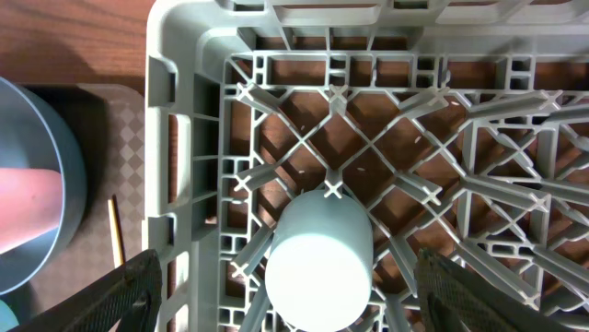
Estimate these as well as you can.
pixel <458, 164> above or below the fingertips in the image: above
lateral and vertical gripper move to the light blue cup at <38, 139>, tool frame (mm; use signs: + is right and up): -255, -29
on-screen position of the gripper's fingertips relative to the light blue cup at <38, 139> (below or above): below
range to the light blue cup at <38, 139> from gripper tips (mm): 329
